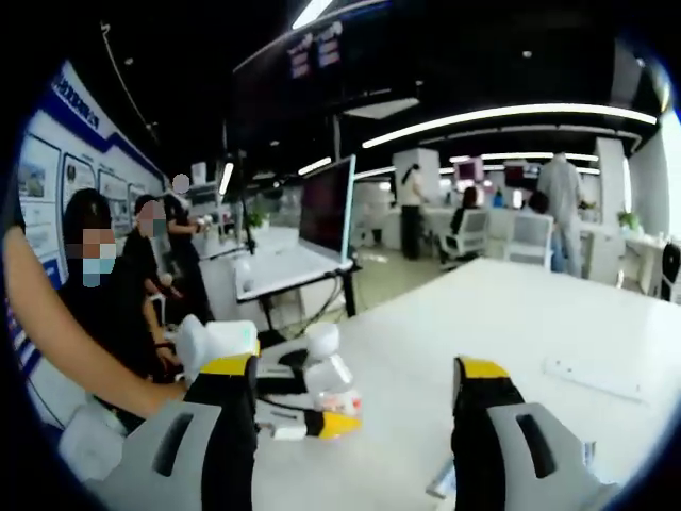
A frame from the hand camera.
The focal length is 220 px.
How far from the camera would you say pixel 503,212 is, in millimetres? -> 3749
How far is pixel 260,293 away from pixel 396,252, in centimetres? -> 396.0
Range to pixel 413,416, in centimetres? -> 25.5
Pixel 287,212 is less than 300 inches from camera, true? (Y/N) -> Y
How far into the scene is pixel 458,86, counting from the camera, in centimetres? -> 235.9
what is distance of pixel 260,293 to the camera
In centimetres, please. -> 42.3
